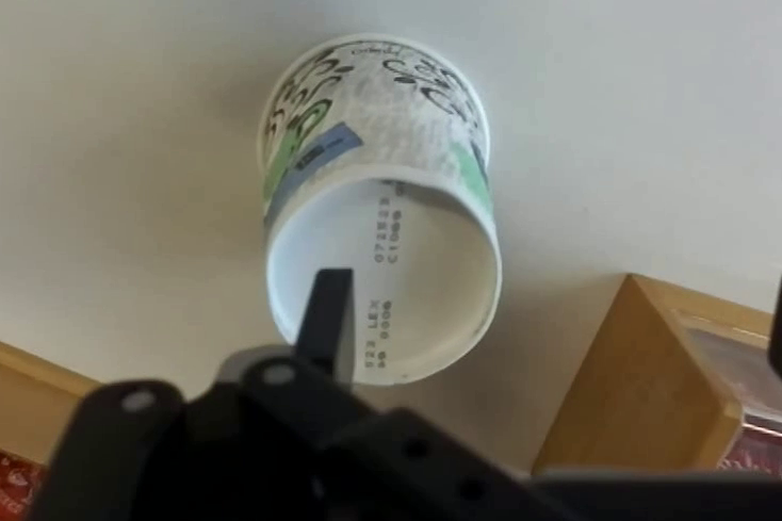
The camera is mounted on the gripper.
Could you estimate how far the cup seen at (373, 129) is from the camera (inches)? 8.4 inches, roughly.
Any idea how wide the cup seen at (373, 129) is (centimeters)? Roughly 6.0 centimeters.
